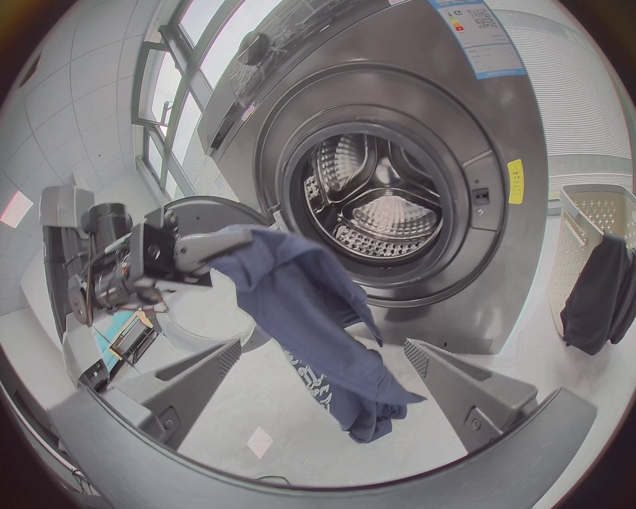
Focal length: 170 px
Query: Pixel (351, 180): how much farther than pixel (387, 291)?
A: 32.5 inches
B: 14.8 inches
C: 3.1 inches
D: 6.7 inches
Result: D
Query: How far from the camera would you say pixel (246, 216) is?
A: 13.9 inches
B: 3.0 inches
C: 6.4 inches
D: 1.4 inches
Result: A
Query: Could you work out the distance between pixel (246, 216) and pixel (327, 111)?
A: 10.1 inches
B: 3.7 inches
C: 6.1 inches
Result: A
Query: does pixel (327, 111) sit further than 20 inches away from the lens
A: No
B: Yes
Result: A
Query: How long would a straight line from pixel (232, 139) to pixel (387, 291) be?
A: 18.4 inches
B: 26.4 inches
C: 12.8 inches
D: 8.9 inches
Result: A
